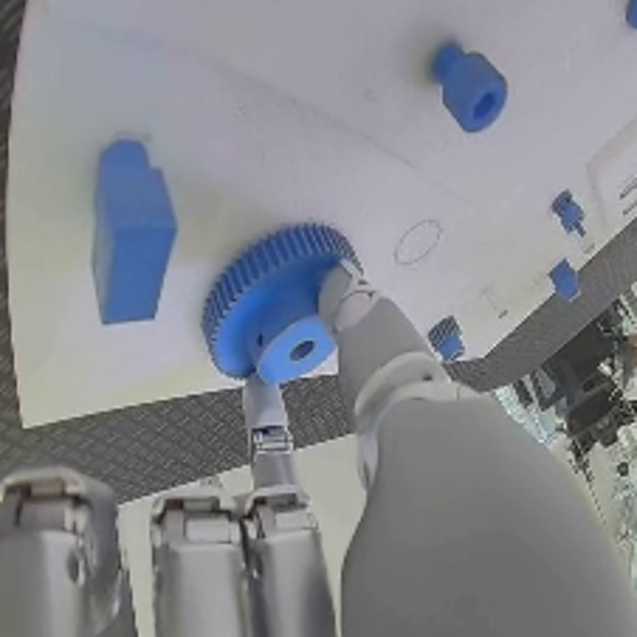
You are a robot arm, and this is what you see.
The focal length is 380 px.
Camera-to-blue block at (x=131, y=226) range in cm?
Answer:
I'd estimate 6.6 cm.
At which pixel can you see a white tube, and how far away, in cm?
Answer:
No white tube in view, so I can't say.
